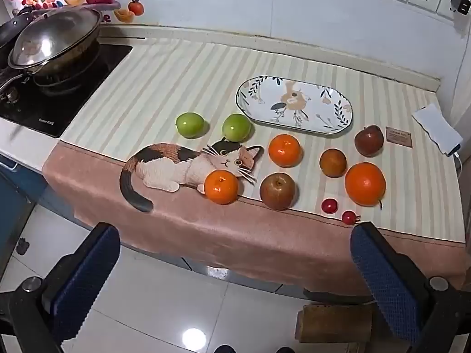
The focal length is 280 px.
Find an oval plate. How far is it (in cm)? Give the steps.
Pixel: (271, 101)
Edge pixels: (236, 93), (351, 115)
Size in the image = √((351 − 236)² + (115 − 93)²) = 117 px
Actual size ≈ 28.1 cm
Distance from the camera = focal length × actual size ÷ size in the image = 280 × 28.1 ÷ 117 = 67.2 cm
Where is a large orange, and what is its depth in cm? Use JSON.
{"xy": [365, 183], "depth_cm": 47.2}
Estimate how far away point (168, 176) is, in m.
0.557
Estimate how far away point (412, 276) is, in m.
0.072
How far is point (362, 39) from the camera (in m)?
0.697
